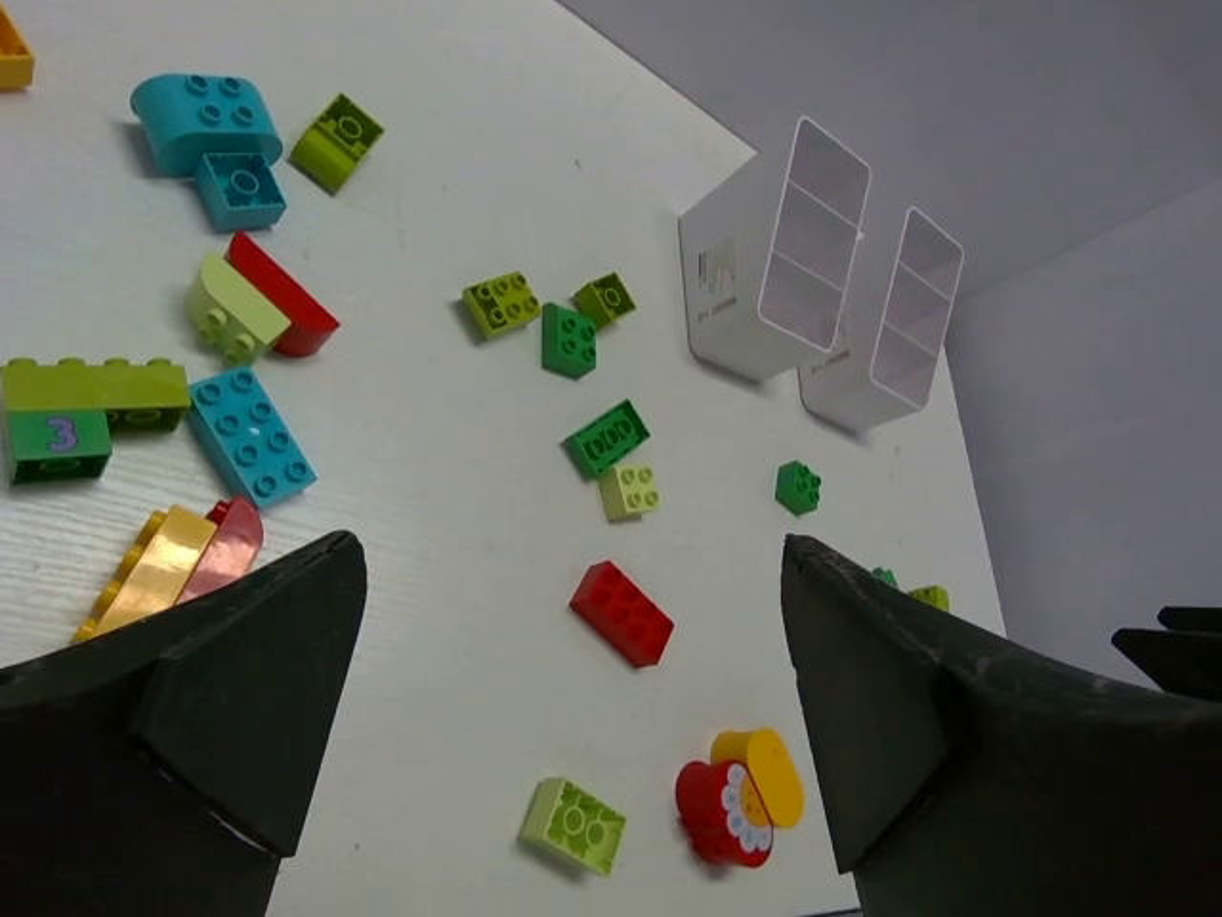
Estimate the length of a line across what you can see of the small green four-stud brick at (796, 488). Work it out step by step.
True size ≈ 4.3 cm
Edges: (794, 514), (800, 463)
Size in pixels = √((800 - 794)² + (514 - 463)²) = 51 px
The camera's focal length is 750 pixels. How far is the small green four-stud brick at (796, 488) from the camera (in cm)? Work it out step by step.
Distance from the camera = focal length × true size / size in pixels = 750 × 4.3 / 51 = 63.2 cm
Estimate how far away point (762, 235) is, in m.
0.562
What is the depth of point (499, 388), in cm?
46.9
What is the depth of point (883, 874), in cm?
9.5
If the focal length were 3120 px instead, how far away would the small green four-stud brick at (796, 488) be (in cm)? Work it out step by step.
Distance from the camera = focal length × true size / size in pixels = 3120 × 4.3 / 51 = 263.1 cm
